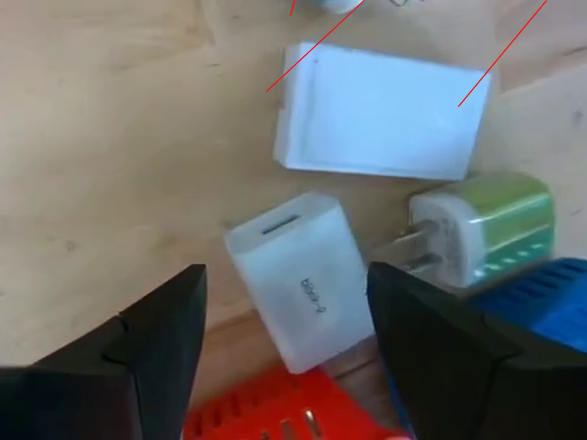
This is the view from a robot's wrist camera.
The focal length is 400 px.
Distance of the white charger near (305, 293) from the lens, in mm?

about 124 millimeters

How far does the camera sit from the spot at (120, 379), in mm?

about 53 millimeters

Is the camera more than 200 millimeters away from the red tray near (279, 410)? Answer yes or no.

no

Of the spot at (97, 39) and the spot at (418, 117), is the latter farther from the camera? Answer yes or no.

yes

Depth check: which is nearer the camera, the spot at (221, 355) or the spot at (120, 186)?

the spot at (120, 186)

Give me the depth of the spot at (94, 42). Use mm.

about 107 millimeters

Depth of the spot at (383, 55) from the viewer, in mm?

about 118 millimeters

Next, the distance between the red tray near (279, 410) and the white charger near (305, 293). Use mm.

about 44 millimeters

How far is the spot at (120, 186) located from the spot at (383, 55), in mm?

about 88 millimeters

